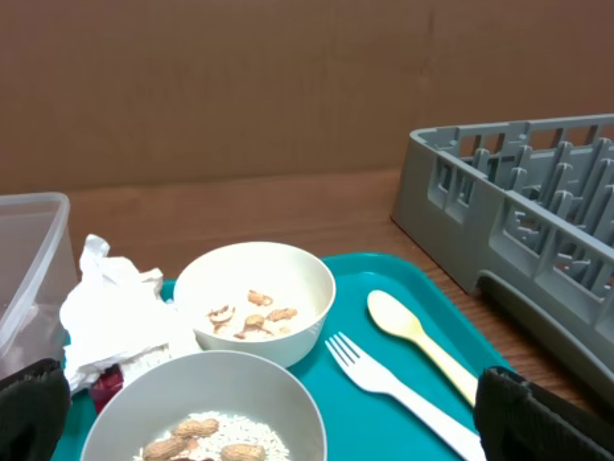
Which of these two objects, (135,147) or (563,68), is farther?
(563,68)

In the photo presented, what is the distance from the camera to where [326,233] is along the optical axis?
49.3cm

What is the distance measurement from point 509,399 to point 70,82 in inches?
23.10

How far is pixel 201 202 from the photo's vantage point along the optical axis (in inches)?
21.67

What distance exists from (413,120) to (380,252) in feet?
1.00

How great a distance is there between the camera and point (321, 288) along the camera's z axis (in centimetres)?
34.4

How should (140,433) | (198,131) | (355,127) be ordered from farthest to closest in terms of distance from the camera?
(355,127), (198,131), (140,433)

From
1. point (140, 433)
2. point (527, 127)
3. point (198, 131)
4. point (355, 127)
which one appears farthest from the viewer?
point (355, 127)

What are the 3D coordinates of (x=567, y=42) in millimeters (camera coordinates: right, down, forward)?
(372, -270, 643)

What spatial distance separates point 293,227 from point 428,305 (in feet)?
0.61

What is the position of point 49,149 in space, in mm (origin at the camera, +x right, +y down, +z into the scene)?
(-344, -108, 546)

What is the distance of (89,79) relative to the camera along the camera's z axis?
518 mm

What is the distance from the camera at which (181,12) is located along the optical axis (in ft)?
1.66

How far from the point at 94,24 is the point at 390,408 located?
0.52 m

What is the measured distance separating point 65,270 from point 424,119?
1.740 ft

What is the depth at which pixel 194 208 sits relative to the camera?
1.767 ft

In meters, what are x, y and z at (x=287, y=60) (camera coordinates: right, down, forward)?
(-0.027, -0.224, 0.563)

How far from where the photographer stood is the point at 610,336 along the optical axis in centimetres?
28.3

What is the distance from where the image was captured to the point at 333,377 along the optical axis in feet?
1.01

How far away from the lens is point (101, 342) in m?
0.25

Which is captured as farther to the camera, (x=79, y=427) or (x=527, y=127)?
(x=527, y=127)

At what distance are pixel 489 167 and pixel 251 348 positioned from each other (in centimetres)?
40.3

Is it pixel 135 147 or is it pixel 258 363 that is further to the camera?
pixel 135 147
